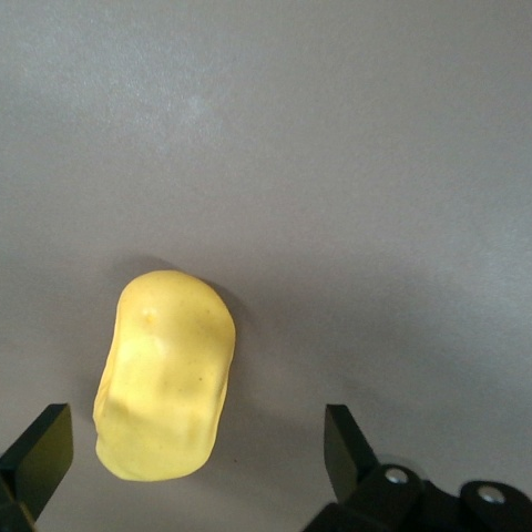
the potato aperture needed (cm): 4.9
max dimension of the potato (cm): 8.3
